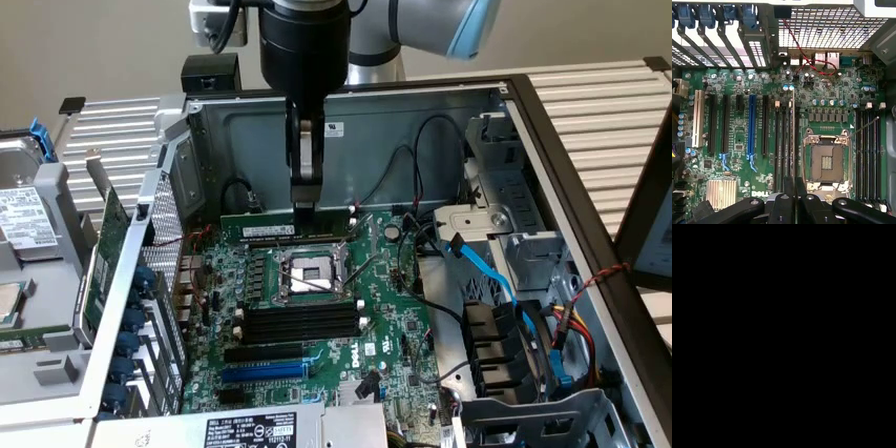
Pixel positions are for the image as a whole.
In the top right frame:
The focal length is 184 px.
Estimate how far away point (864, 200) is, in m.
0.27
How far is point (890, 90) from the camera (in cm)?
27.5
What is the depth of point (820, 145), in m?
0.28
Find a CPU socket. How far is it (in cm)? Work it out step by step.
Location: (826, 160)
Edges: (826, 135), (826, 194)
Size in the image = 194 - 135 = 59 px
Real size ≈ 8.8 cm
Depth = focal length * real size / size in the image = 184 * 8.8 / 59 = 27.4 cm
